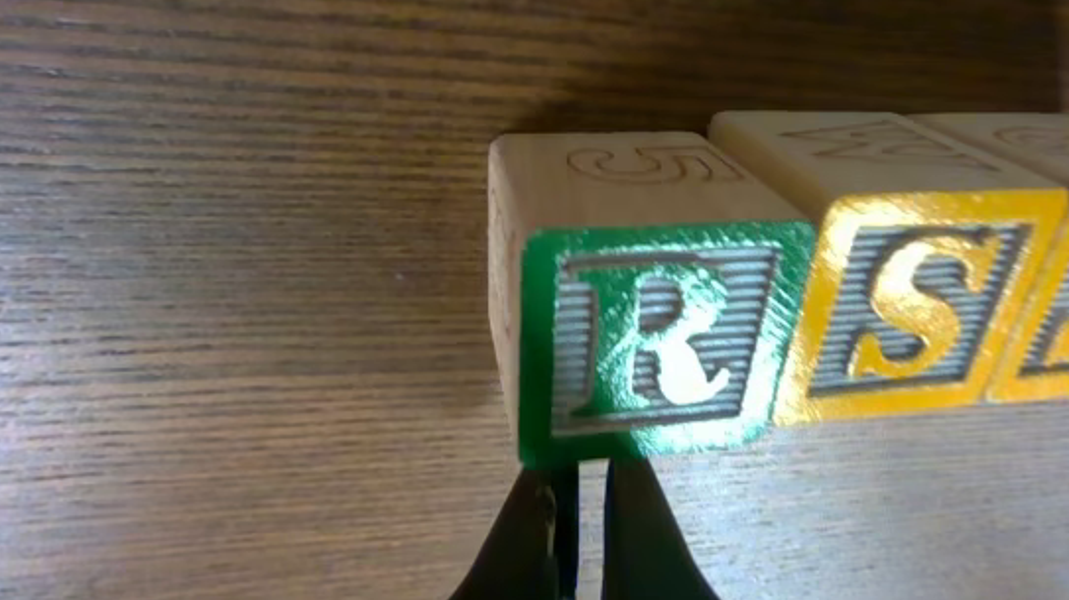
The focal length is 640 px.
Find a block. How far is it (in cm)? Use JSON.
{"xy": [936, 217], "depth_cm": 6.7}
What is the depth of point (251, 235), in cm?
8.5
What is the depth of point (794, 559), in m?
0.144
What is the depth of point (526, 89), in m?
0.083
